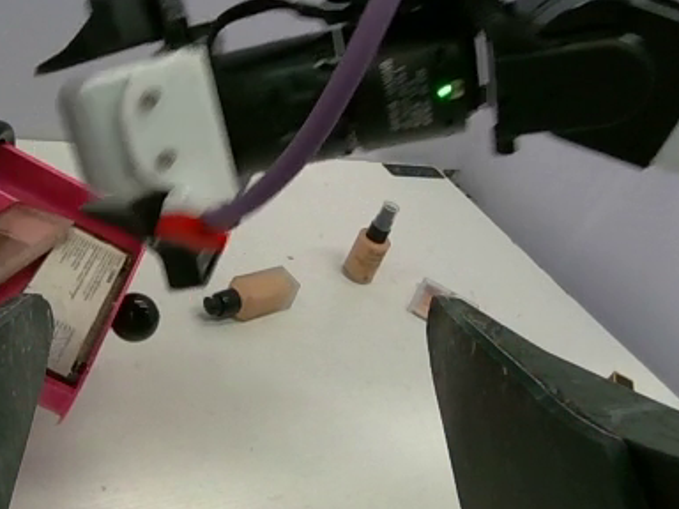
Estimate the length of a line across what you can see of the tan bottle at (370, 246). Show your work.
True size ~ 9.7 cm
Edges: (353, 279), (393, 204)
Size in the image = sqrt((393 - 353)**2 + (279 - 204)**2) = 85 px
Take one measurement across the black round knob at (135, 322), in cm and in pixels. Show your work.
True size ~ 2.8 cm
Edges: (127, 339), (147, 298)
Size in the image = sqrt((147 - 127)**2 + (339 - 298)**2) = 46 px
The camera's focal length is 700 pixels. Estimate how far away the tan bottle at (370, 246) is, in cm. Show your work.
Depth = focal length * true size / size in the image = 700 * 9.7 / 85 = 79.9 cm
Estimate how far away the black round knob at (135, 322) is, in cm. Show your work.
Depth = focal length * true size / size in the image = 700 * 2.8 / 46 = 42.6 cm
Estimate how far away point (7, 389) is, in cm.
12.8
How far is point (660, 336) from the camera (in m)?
0.867
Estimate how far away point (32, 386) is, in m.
0.142
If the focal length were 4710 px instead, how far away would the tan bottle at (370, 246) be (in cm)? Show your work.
Depth = focal length * true size / size in the image = 4710 * 9.7 / 85 = 537.5 cm
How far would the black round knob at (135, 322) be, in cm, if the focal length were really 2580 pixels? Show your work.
Depth = focal length * true size / size in the image = 2580 * 2.8 / 46 = 157.0 cm
